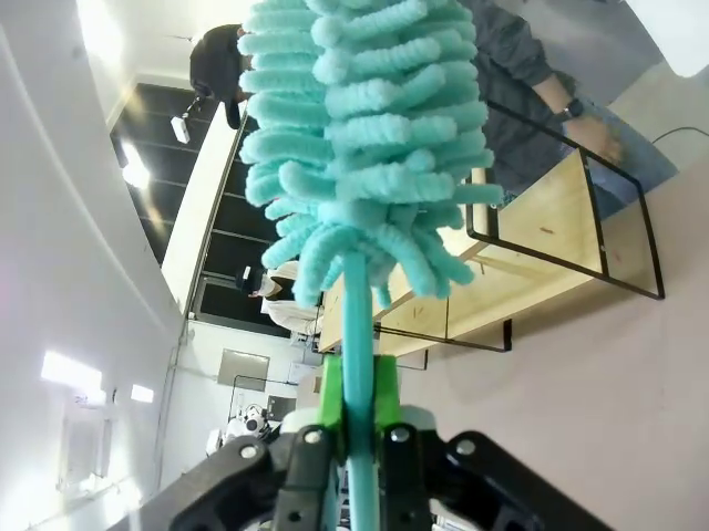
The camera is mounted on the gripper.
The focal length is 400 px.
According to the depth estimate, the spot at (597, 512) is 47 cm from the camera.
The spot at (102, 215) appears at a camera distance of 257 cm.
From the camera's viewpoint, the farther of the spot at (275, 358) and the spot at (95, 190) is the spot at (275, 358).
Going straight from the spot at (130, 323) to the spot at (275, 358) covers 307 cm.
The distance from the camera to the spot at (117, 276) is 314 cm.
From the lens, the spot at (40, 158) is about 160 cm away.
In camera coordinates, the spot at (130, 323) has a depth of 364 cm.
